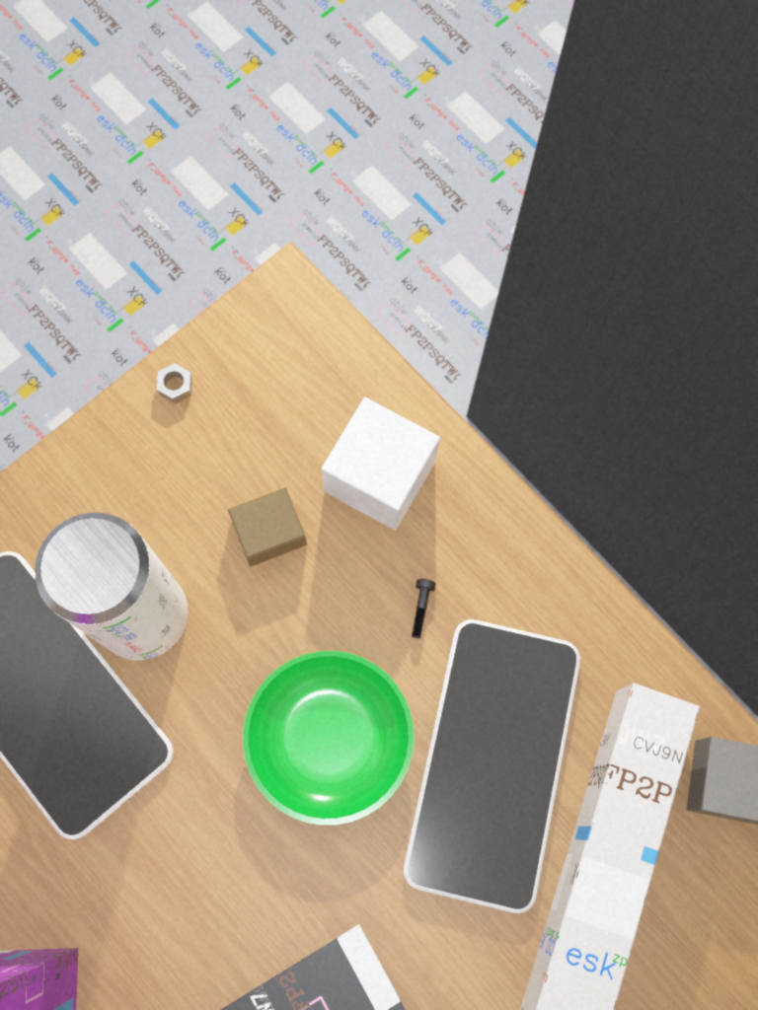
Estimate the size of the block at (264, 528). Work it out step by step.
Actual size ≈ 3.5 cm
Edge pixels: (238, 538), (296, 516)
Size in the image = sqrt((296 - 238)^2 + (538 - 516)^2) = 62 px
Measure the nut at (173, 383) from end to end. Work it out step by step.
Actual size ≈ 2.2 cm
Edge pixels: (158, 392), (191, 375)
Size in the image = sqrt((191 - 158)^2 + (392 - 375)^2) = 37 px
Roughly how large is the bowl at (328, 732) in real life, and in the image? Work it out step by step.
Actual size ≈ 9.2 cm
Edge pixels: (328, 651), (328, 824)
Size in the image = 824 - 651 = 173 px
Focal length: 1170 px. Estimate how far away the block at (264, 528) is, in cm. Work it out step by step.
Distance from the camera = focal length * actual size / size in the image = 1170 * 3.5 / 62 = 66.0 cm
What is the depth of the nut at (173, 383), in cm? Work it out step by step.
Distance from the camera = focal length * actual size / size in the image = 1170 * 2.2 / 37 = 69.6 cm
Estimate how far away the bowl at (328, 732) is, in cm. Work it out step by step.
Distance from the camera = focal length * actual size / size in the image = 1170 * 9.2 / 173 = 62.2 cm
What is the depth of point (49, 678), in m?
0.651
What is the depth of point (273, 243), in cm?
166.2
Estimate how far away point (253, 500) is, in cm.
66.5
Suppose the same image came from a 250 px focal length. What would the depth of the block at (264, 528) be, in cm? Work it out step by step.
Distance from the camera = focal length * actual size / size in the image = 250 * 3.5 / 62 = 14.1 cm
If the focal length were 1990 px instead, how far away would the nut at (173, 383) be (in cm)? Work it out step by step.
Distance from the camera = focal length * actual size / size in the image = 1990 * 2.2 / 37 = 118.3 cm
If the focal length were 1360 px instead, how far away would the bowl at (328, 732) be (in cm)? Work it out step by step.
Distance from the camera = focal length * actual size / size in the image = 1360 * 9.2 / 173 = 72.3 cm
